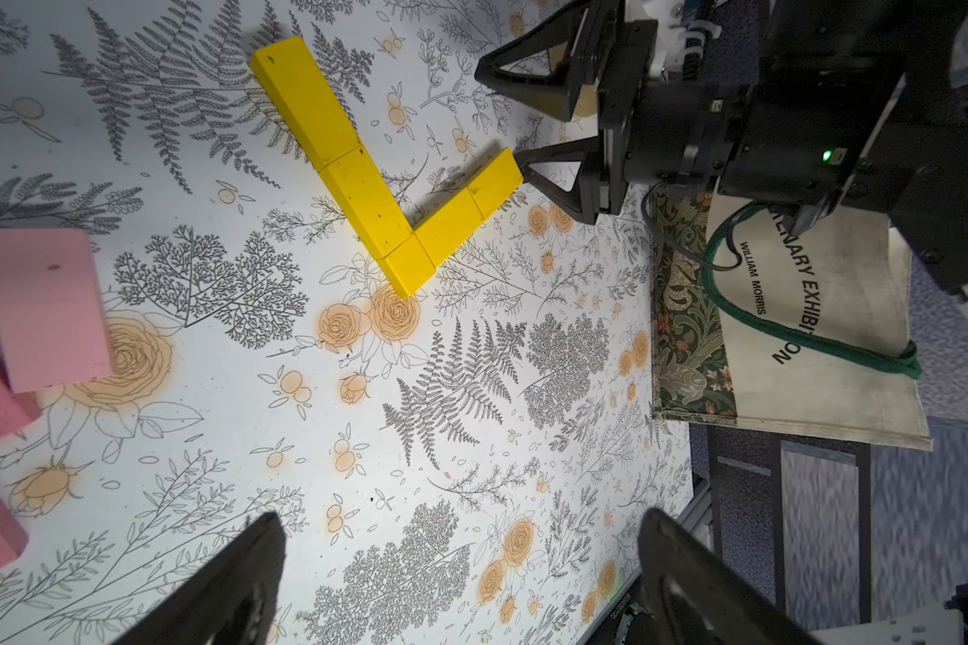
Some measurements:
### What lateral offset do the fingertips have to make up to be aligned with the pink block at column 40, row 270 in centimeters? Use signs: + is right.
-16.5

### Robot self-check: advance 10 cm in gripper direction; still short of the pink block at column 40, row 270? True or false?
False.

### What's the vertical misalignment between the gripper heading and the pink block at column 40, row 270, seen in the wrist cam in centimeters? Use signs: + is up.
4.0

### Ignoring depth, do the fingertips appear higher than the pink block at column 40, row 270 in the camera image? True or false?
False.

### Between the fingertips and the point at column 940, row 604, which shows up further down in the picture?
The point at column 940, row 604.

